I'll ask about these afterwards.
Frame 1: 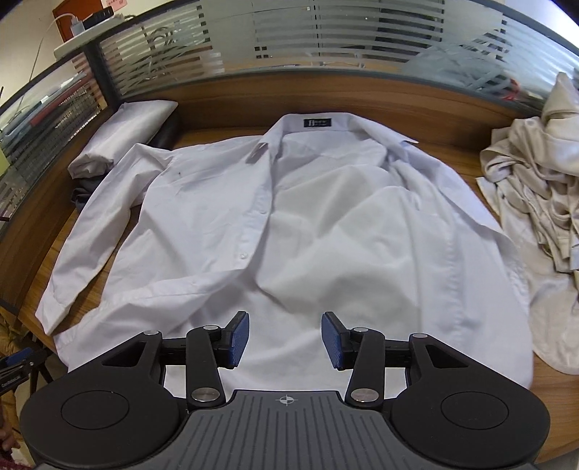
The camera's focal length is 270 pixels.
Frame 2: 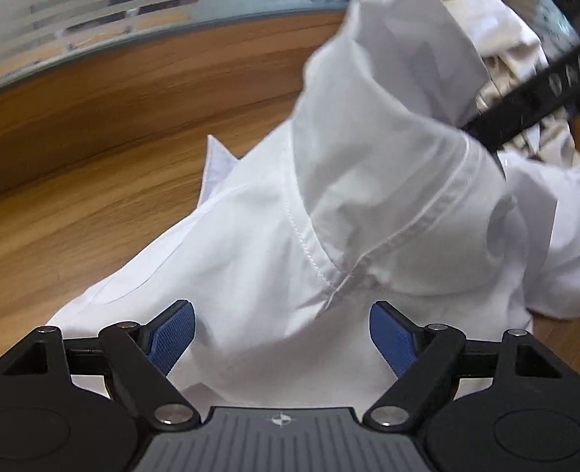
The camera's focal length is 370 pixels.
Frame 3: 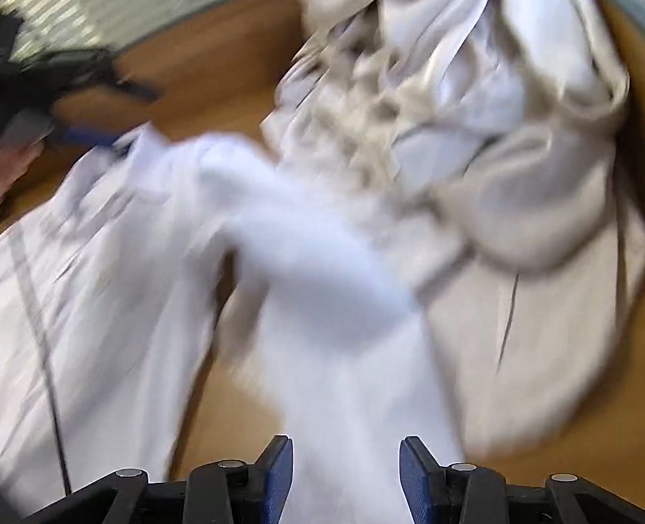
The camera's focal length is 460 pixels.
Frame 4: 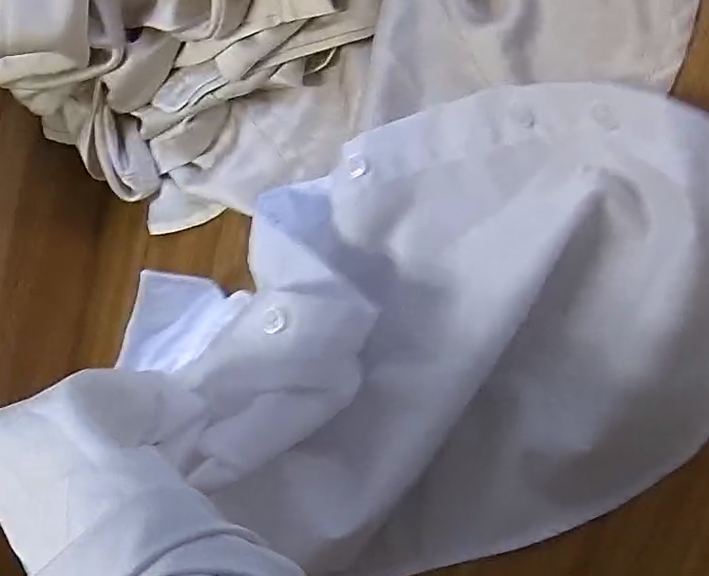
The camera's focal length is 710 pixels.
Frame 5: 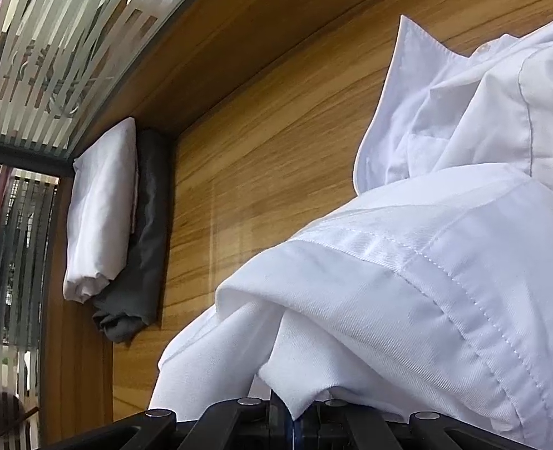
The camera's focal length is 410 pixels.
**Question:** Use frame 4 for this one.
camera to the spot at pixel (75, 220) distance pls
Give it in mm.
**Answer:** About 563 millimetres

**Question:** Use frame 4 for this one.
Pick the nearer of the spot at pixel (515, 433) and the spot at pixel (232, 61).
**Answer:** The spot at pixel (515, 433)

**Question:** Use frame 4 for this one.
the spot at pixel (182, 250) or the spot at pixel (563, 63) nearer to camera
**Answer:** The spot at pixel (563, 63)

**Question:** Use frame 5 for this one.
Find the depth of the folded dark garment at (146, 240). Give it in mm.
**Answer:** About 590 millimetres

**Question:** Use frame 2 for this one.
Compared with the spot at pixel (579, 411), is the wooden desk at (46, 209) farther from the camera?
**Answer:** Yes

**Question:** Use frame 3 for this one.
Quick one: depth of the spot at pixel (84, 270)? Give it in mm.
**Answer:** About 448 millimetres

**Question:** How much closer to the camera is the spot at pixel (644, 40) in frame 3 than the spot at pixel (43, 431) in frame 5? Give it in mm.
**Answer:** 385 millimetres

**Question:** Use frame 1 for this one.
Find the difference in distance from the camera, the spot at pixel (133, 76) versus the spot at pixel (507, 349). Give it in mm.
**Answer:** About 276 millimetres

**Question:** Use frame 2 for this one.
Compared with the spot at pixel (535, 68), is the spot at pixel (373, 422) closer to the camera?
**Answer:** Yes

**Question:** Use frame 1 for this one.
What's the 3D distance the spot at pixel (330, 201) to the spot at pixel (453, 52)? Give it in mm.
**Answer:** About 388 millimetres

